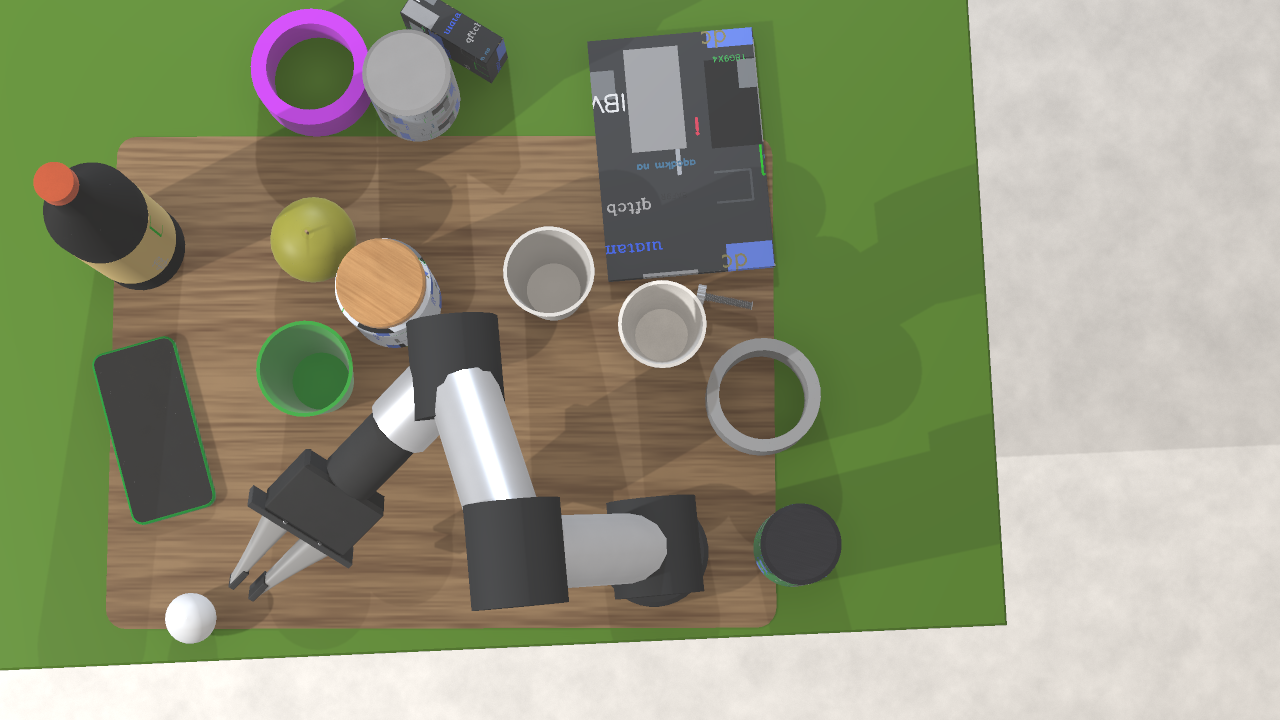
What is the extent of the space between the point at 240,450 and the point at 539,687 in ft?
2.837

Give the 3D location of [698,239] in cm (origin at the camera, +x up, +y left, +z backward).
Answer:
(10.5, -5.1, -197.6)

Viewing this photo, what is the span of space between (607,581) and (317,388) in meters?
0.389

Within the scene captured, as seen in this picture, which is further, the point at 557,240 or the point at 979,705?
the point at 979,705

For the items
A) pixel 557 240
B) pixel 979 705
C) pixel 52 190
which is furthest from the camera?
pixel 979 705

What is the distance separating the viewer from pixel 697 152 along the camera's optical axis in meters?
1.984

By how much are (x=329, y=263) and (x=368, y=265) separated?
0.274 feet

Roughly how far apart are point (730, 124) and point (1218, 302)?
103.2cm

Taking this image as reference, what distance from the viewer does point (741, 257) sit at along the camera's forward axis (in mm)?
1974

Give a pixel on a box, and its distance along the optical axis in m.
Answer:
(457, 36), 1.936 m

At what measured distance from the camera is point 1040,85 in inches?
111.08

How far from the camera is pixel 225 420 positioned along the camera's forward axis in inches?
77.49

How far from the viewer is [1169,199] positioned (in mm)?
2805

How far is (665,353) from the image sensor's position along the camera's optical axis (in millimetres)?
1971

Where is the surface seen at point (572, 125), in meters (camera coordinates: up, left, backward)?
(0.207, 0.060, -1.998)

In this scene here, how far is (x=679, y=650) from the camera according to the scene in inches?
107.98

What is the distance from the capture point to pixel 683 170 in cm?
198.3

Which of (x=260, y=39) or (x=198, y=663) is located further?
(x=198, y=663)
